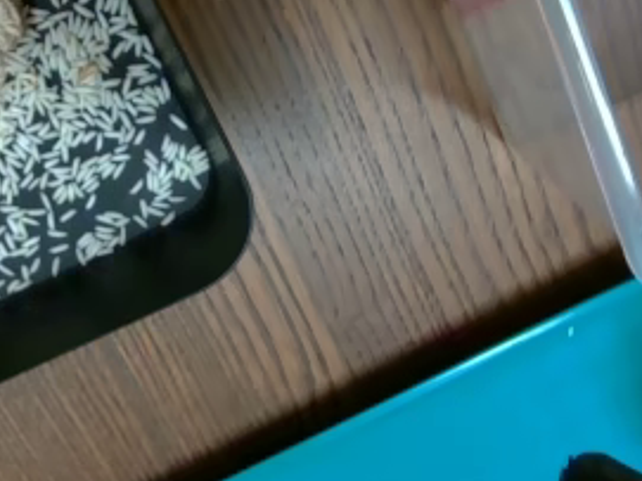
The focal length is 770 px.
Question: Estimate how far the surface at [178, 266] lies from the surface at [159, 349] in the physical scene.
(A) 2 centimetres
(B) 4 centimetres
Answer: B

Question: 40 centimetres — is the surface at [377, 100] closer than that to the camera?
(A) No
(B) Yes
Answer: B

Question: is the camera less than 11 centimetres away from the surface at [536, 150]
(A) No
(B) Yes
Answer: A

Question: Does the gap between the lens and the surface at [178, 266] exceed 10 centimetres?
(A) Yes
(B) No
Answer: A

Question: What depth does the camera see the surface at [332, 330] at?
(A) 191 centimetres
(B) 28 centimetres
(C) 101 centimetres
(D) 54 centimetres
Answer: B

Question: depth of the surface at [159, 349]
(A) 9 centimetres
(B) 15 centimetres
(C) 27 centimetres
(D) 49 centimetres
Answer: C

